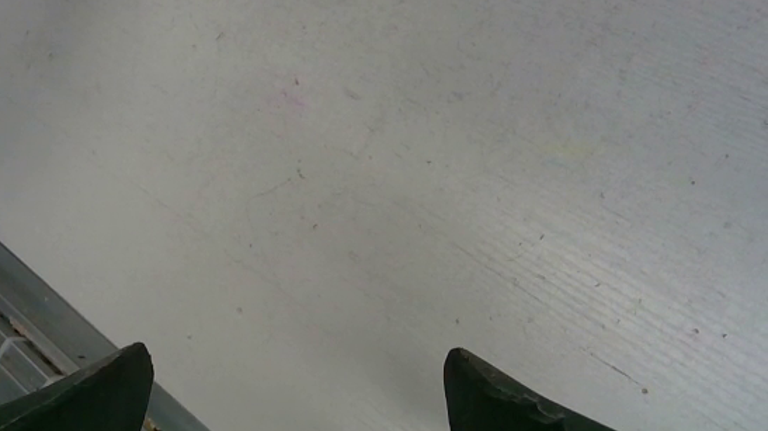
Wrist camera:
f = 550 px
how far forward along the approach axis is the metal rail at column 38, row 361 relative to the finger tips
(in centimetres)
Answer:
12.4 cm.
Does the metal rail at column 38, row 361 sit on the left-hand side of the gripper in this picture? Yes or no?
Answer:
Yes.
